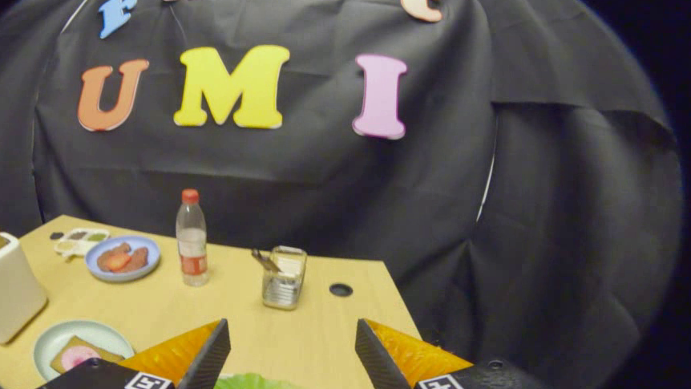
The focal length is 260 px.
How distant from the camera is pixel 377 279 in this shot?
0.61 meters

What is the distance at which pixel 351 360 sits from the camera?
33.8 centimetres

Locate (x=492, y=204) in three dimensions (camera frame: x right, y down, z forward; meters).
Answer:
(0.505, 0.027, 0.773)

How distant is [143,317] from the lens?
0.30 meters

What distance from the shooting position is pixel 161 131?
0.66m

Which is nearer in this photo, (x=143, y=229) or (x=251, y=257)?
(x=251, y=257)

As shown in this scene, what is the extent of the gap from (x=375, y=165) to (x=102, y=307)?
838 millimetres

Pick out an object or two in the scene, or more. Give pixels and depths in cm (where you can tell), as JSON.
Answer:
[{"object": "pink round topping", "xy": [78, 357]}, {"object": "red cap", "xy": [191, 196], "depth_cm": 41.5}, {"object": "small paint-like palette", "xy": [78, 238], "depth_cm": 41.3}]

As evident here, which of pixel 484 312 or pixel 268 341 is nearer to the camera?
pixel 268 341

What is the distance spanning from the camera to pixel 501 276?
645 millimetres

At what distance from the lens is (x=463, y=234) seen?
861mm

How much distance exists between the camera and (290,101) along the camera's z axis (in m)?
0.71

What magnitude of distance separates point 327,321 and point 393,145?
0.60 meters

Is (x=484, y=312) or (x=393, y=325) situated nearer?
(x=393, y=325)

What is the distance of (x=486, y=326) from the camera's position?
2.035ft

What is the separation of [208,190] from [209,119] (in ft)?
0.85

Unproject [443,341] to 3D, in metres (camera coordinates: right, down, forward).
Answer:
(0.410, 0.619, 0.781)

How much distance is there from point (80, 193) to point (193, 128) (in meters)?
0.57
